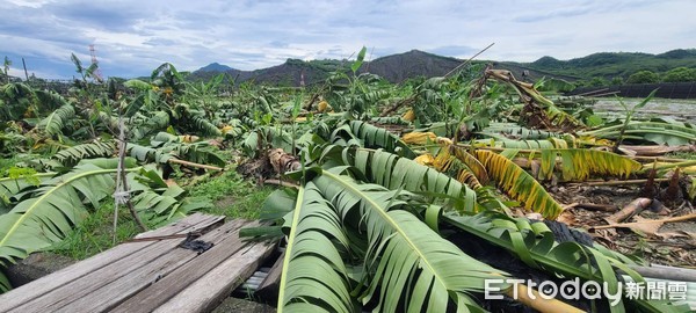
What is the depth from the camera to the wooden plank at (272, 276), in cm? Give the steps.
Edge pixels: (281, 253), (271, 303)
True span parallel to the image plane ~ 24.6 cm
Apparent span = sqrt((281 - 271)**2 + (303 - 253)**2) = 51 px
Focal length ~ 370 px
Distance = focal length * true span / apparent span = 370 * 24.6 / 51 = 178.5 cm
